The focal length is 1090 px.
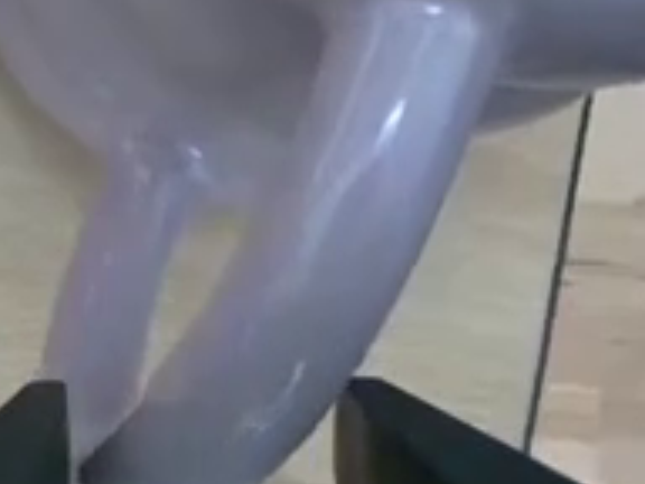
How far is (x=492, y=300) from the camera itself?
0.684ft

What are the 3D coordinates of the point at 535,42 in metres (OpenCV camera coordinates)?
(0.016, -0.016, 0.091)

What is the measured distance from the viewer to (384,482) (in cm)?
9.4

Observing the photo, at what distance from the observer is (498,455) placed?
0.301 feet

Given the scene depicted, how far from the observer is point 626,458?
273 mm

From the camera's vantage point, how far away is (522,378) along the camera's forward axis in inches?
8.27

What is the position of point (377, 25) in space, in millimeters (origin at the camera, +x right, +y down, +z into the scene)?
(4, -17, 87)

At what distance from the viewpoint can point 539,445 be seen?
0.866ft

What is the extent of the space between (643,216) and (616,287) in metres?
0.019

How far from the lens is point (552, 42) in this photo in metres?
0.091

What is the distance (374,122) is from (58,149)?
102 mm

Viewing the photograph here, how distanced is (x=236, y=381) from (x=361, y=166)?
2.1 centimetres

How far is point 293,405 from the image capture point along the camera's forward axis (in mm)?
93

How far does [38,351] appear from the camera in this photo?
173 millimetres

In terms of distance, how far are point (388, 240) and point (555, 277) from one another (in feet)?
0.436

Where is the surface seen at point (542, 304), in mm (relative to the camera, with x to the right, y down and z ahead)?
(39, 11, 213)

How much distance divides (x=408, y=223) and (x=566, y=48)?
0.019 metres
